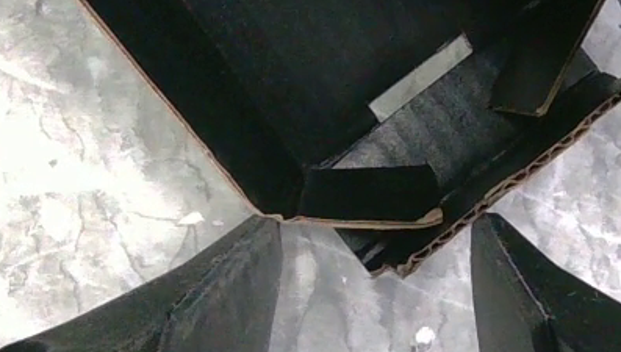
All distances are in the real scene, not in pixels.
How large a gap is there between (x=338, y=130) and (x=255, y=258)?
0.044m

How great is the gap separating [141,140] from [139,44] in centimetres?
2.6

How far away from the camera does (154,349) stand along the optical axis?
81 millimetres

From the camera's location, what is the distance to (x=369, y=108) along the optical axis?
0.531 feet

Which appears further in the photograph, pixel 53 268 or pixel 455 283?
pixel 455 283

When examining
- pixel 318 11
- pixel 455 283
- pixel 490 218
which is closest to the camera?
pixel 490 218

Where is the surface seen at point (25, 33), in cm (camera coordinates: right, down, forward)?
(-5.8, -3.0, 14.8)

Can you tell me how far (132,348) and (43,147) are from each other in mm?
86

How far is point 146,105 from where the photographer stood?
15.5cm

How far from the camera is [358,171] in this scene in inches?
6.31

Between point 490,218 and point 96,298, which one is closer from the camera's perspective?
point 490,218

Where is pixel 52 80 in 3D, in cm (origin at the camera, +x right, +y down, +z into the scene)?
(-5.4, -2.0, 15.1)

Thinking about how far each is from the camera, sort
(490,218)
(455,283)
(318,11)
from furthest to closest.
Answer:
(455,283)
(318,11)
(490,218)

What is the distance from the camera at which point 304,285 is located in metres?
0.171

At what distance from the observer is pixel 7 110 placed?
0.150m

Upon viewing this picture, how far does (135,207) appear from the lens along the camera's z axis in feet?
0.523

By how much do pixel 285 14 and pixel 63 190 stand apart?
2.43 inches

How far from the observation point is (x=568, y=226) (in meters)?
0.184

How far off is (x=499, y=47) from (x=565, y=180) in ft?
0.145

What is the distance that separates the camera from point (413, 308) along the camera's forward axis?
0.179 meters

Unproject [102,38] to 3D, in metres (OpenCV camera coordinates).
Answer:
(-0.044, -0.030, 0.151)
